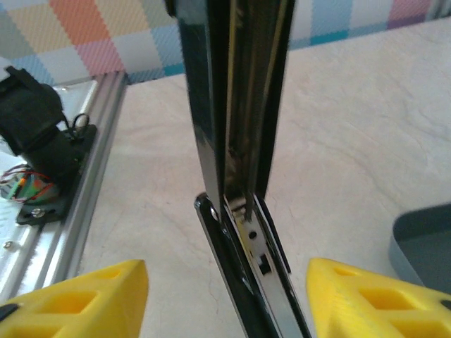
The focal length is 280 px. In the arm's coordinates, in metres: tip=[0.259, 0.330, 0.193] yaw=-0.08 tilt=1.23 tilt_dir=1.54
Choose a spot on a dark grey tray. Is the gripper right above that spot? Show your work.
Dark grey tray: at (420, 244)
Going straight down, the gripper lands at: (234, 301)
Gap right in the picture ≈ 0.165 m
Gap up in the picture ≈ 0.091 m
Picture right, in the arm's axes = (cos(yaw), sin(yaw)) = (cos(-0.08), sin(-0.08)) = (0.997, -0.080)
Picture up, in the arm's axes = (-sin(yaw), cos(yaw)) = (0.080, 0.997)
Move = gap right · picture right + gap up · picture up = 0.165 · (0.997, -0.080) + 0.091 · (0.080, 0.997) = (0.172, 0.078) m
New position = tip + move = (0.259, 0.330) + (0.172, 0.078) = (0.431, 0.408) m
Length of the move = √(0.172² + 0.078²) = 0.189 m
Lined up (within 0.02 m)? 0.189 ≥ 0.02, so no
